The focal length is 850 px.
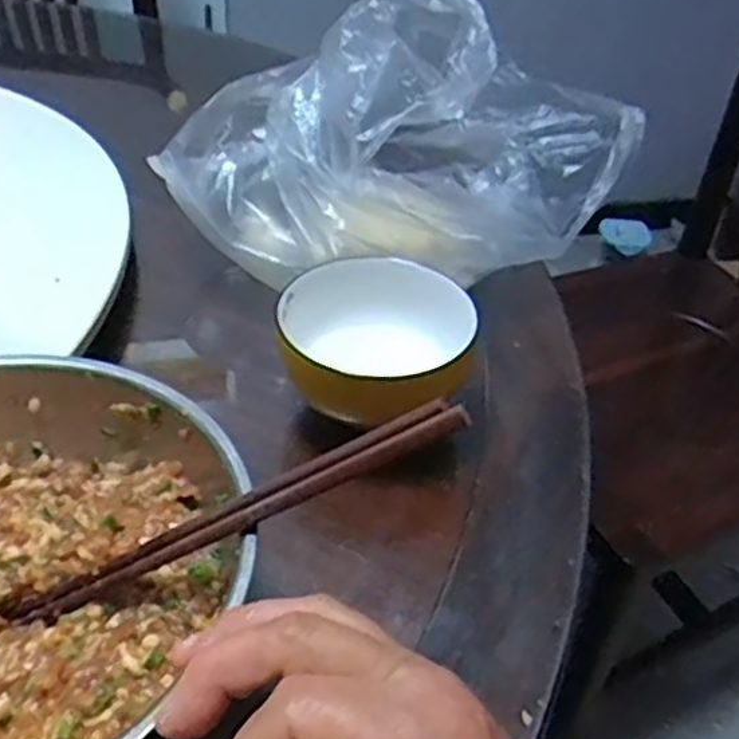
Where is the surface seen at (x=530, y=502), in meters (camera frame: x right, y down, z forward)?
(0.091, 0.075, 0.477)

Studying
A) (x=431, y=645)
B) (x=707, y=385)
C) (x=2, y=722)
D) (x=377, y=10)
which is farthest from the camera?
(x=707, y=385)

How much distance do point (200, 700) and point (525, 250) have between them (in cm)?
42.6

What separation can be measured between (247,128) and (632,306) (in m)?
0.771

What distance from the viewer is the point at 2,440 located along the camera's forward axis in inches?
16.77

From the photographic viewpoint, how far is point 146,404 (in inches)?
15.86

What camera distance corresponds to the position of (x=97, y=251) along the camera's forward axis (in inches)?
22.81

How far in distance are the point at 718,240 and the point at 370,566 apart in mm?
1856

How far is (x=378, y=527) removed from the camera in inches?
17.93

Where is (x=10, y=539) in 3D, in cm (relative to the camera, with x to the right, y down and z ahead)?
(-16.1, 7.6, 38.1)

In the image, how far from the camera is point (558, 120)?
69.8cm

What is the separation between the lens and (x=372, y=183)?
0.532 meters

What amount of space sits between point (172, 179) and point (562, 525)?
13.72 inches

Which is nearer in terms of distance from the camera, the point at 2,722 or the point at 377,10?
the point at 2,722

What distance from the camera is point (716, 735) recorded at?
1173 millimetres

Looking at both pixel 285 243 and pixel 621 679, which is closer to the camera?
pixel 285 243

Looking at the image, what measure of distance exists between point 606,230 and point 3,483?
177.1 centimetres

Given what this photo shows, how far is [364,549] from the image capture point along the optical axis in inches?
17.55

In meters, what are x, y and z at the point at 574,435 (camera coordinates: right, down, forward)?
(0.127, 0.041, 0.523)

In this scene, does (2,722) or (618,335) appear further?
(618,335)

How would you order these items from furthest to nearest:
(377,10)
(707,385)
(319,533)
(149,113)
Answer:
(149,113)
(707,385)
(377,10)
(319,533)

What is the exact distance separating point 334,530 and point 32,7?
1.282 metres

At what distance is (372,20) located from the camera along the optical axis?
52.6 centimetres
